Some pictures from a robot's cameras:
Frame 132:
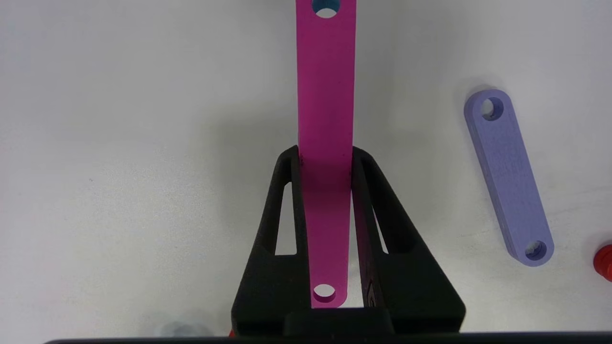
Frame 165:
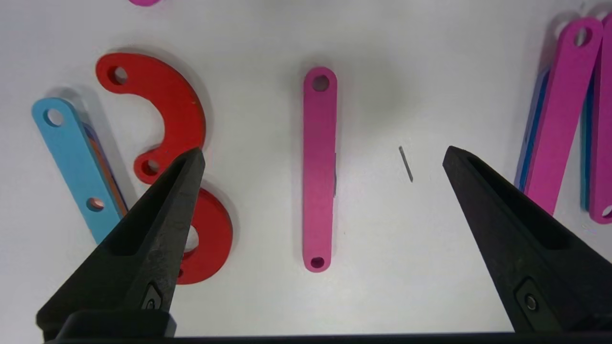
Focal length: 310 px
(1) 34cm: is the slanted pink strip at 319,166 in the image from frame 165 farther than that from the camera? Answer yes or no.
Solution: No.
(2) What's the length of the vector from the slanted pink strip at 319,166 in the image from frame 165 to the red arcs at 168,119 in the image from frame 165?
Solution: roughly 8.5cm
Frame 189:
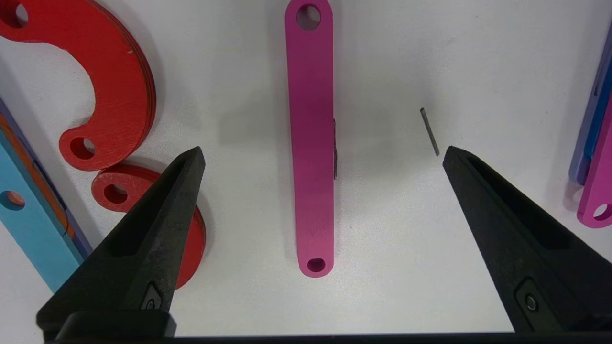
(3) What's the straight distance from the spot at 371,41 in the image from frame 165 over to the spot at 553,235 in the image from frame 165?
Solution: It's about 12.1cm.
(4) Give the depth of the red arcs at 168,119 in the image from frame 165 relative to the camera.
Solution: The camera is 16.2cm from the red arcs at 168,119 in the image from frame 165.
